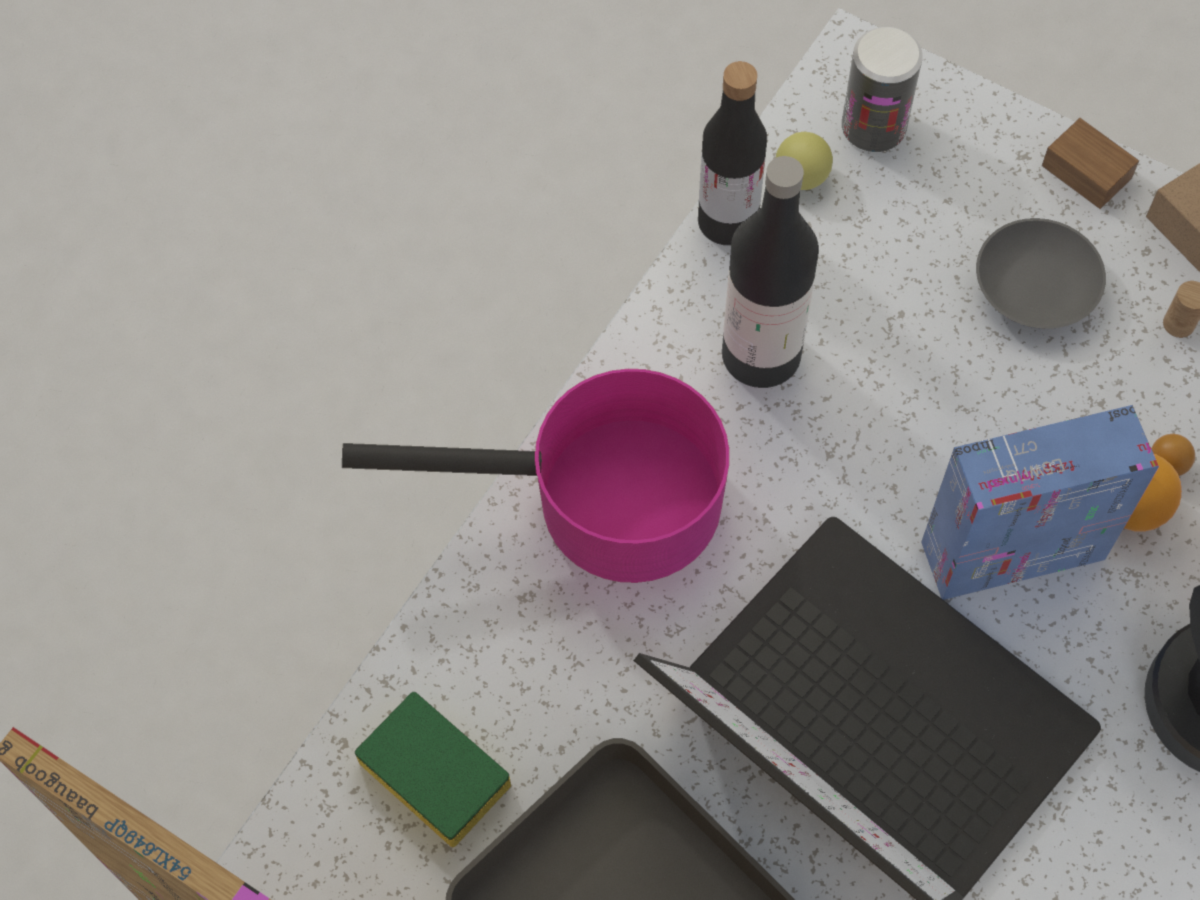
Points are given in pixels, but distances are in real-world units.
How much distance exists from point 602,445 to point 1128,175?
0.59 m

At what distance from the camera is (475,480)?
9.098ft

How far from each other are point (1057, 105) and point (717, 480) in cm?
156.6

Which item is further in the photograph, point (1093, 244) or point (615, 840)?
point (1093, 244)

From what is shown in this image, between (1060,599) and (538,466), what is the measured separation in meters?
0.48

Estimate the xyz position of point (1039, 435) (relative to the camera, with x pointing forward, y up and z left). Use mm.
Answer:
(1551, 12, -358)

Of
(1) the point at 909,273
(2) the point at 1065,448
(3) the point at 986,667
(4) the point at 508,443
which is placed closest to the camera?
(2) the point at 1065,448

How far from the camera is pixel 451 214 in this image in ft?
9.77

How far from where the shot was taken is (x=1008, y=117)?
192.8 cm

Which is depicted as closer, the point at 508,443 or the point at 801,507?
the point at 801,507

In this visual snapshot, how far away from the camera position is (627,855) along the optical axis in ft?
5.24

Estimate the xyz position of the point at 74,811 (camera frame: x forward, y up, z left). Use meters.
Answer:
(1.165, -0.221, 0.322)

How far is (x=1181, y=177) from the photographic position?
1.83 metres

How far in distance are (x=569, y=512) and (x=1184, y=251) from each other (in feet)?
2.15

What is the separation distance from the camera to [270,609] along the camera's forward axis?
2.69 m

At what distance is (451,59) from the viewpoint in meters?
3.11

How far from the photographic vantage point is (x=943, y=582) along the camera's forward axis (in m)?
1.68
